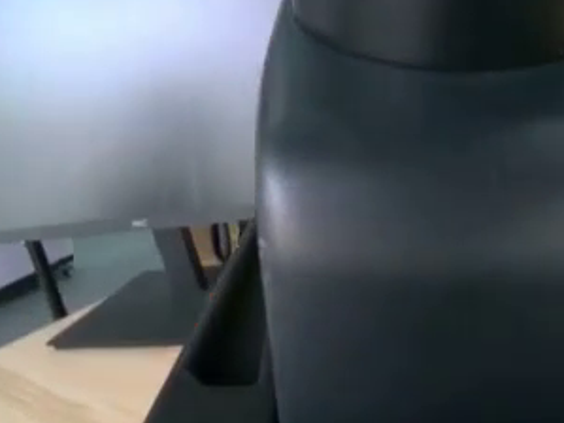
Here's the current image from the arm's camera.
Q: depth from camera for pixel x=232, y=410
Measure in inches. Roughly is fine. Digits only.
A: 3
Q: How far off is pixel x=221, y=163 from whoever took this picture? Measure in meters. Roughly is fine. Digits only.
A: 0.63
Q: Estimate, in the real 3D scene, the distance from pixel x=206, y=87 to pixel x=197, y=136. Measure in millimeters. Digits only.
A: 49
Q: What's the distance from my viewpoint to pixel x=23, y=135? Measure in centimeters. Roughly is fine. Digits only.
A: 72
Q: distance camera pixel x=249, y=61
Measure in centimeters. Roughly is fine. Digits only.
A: 60
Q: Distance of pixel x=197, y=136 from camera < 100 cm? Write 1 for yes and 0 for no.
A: 1
